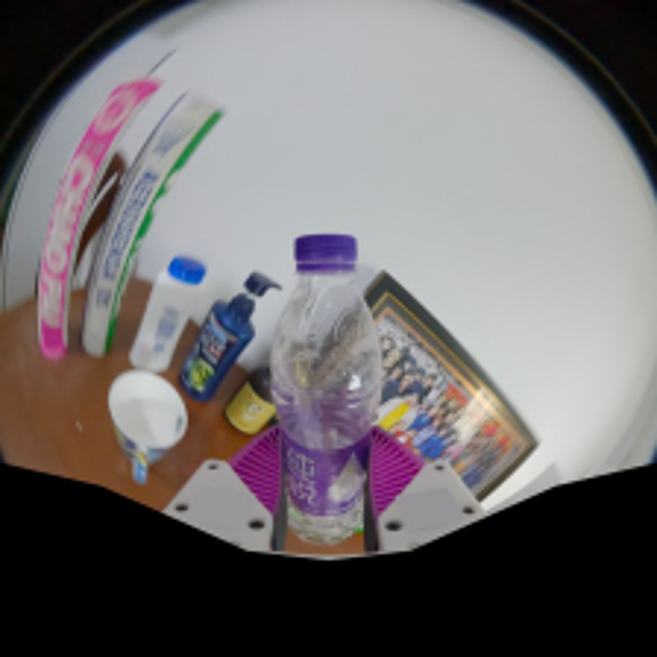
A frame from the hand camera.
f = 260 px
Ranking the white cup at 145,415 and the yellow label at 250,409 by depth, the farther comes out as the yellow label.
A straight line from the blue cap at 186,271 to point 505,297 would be 56.6 centimeters long.
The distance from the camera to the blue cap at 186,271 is 28.8 centimeters.
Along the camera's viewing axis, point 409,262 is 44.2 centimeters out.
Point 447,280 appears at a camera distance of 44.2 centimeters.
